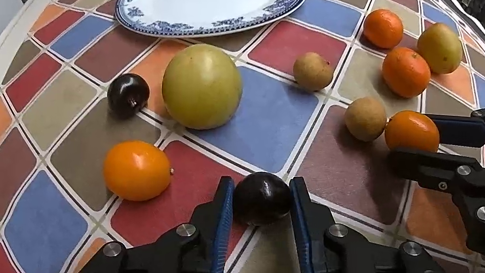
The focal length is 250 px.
greater camera distance (the orange fruit at (x=137, y=170), the blue-rimmed white plate at (x=289, y=2)) = blue-rimmed white plate
greater camera distance (the big green-yellow fruit at (x=202, y=86), the dark plum at (x=262, y=198)) = big green-yellow fruit
the big green-yellow fruit at (x=202, y=86) width across (centimetres) = 5
